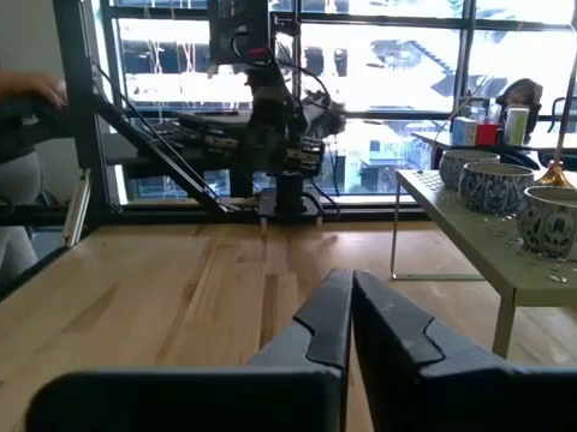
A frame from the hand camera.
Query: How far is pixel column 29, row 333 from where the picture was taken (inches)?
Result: ~17.2 in.
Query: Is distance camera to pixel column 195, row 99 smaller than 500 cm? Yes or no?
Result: Yes.
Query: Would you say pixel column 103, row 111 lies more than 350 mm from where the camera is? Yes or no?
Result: Yes.
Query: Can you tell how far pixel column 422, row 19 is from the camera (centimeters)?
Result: ~336.0 cm.
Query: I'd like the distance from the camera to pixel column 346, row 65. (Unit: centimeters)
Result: ~350.1 cm.
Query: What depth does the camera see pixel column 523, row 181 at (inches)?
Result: ~12.6 in.
